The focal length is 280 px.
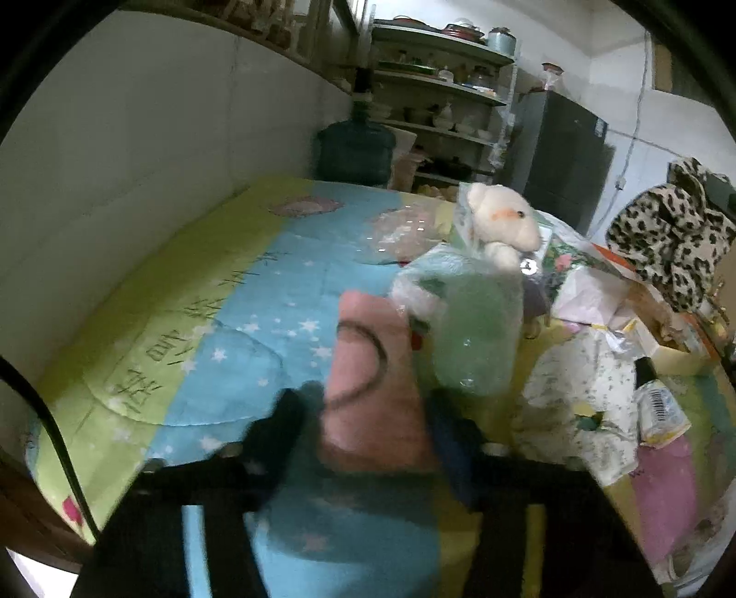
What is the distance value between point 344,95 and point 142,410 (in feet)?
5.09

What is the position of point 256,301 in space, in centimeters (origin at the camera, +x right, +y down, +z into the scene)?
(-7.1, -1.3, 17.6)

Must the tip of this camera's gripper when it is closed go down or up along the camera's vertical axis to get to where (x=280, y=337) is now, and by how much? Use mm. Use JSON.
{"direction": "up", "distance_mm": 26}

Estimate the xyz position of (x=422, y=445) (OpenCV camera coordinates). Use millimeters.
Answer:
(22, 48, 99)

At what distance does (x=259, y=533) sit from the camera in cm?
7.7

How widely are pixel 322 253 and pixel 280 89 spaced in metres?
0.48

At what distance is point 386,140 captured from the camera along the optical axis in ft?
2.68

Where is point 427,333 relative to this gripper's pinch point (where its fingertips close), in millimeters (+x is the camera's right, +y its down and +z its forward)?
(38, -27, 38)

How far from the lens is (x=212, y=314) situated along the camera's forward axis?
0.533 ft

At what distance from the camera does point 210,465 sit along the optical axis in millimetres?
64

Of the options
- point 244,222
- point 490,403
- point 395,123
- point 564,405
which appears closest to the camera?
point 564,405

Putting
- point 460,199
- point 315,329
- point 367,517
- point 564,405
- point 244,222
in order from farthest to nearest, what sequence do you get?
1. point 244,222
2. point 460,199
3. point 315,329
4. point 564,405
5. point 367,517

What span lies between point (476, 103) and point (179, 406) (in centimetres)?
237.4

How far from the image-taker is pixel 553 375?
0.12 m

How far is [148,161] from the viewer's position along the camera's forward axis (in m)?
0.18

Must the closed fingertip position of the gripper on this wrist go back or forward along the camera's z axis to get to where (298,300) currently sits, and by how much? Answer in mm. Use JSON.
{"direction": "forward", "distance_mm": 50}

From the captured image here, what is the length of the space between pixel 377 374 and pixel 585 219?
8.012ft

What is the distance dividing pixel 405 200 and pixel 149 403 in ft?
1.27

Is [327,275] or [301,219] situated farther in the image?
[301,219]

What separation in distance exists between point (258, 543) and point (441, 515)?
7.1cm

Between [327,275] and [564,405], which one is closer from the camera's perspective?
[564,405]

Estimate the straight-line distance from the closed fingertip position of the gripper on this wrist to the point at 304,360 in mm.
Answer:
37

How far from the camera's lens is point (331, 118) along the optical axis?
0.94 m

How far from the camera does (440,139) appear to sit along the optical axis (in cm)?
174.7

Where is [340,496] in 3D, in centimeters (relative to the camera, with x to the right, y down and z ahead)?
(-0.9, 6.7, 9.4)

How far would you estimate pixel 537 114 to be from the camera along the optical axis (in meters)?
1.23

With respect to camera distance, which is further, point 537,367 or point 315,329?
point 315,329
